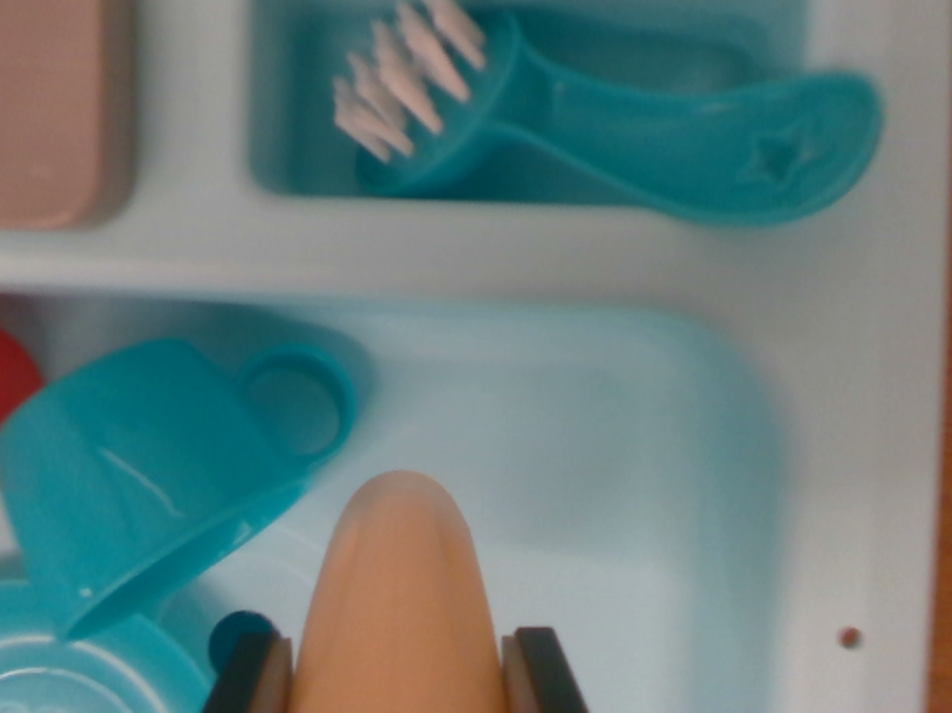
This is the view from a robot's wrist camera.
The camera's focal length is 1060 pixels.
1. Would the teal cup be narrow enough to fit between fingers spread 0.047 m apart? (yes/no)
no
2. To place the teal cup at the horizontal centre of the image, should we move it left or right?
right
